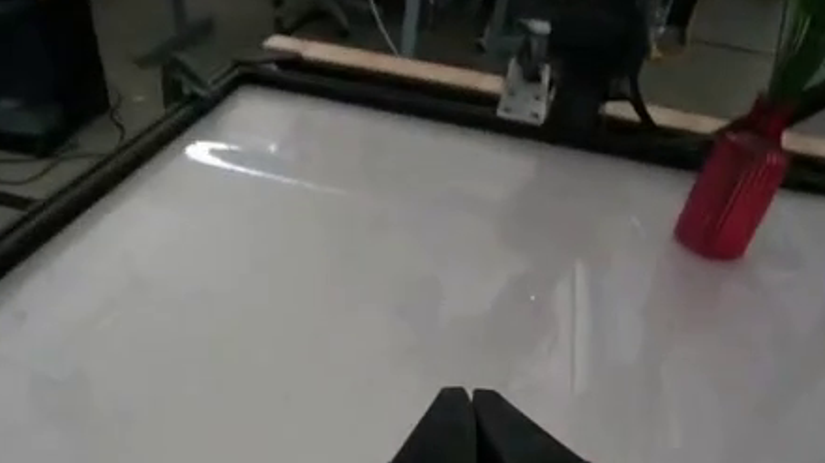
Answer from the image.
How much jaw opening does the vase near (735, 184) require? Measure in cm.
My estimate is 5.8 cm.
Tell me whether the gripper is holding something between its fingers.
No, the gripper's fingers are not holding anything.
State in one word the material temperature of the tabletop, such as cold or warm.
Unknown
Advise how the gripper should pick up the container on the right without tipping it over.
Grip it gently around the body and keep it upright as you lift, since it has a plant in it.
